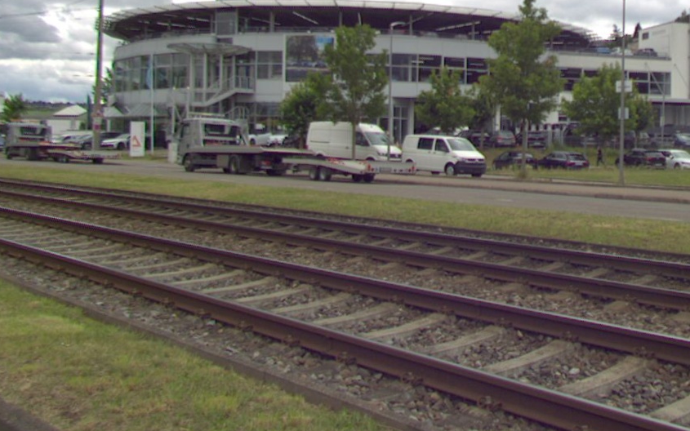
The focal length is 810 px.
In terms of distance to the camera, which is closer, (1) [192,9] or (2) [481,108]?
(2) [481,108]

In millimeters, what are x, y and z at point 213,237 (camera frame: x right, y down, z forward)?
(-1683, 258, 11381)

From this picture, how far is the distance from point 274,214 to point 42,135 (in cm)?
5162

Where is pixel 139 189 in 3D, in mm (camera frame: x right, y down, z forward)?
(-4860, -670, 20992)

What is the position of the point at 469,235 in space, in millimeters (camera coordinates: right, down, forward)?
(1678, 275, 11060)

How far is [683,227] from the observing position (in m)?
10.2

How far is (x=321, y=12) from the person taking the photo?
78136 mm

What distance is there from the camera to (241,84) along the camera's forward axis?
232ft

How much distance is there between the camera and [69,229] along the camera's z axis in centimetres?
1339

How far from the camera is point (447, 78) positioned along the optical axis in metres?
47.2

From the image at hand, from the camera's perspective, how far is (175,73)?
7689 cm

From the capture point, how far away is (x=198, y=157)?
39658 millimetres

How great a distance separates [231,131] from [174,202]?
2338 cm

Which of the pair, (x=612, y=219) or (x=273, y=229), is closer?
(x=612, y=219)

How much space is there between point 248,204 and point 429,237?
5311 mm

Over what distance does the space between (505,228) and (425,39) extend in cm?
6076

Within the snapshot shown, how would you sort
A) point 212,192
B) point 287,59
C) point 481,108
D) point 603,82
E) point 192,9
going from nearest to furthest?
point 212,192 < point 603,82 < point 481,108 < point 287,59 < point 192,9

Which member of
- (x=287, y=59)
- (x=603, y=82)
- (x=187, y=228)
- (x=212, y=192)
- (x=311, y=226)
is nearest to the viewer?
(x=311, y=226)

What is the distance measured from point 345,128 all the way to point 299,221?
98.5 feet

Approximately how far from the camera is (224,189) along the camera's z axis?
19.0 meters

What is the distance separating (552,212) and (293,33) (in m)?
60.7

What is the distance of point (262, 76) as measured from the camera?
71.4 m

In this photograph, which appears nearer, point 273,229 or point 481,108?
point 273,229
